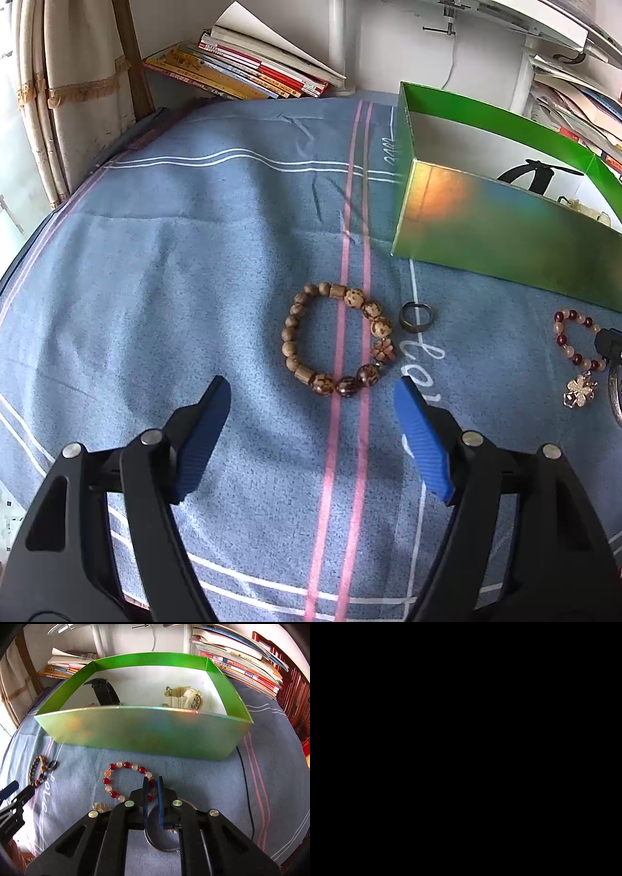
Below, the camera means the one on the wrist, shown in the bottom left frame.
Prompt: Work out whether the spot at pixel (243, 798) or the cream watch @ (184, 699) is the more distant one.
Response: The cream watch @ (184, 699) is deeper.

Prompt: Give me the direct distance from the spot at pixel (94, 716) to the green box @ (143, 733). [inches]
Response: approx 1.9 inches

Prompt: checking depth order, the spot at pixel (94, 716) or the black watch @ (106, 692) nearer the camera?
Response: Looks like the spot at pixel (94, 716).

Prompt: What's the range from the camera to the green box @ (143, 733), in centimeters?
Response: It's 11.1 centimeters away.

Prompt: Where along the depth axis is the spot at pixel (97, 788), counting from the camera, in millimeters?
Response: I'd say 129 millimeters.

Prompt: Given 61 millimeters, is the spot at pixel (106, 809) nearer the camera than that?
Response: No.

